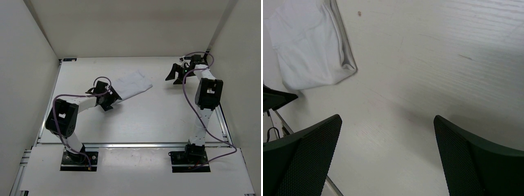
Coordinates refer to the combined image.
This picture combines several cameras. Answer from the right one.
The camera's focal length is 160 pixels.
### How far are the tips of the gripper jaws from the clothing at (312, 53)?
Around 248 mm

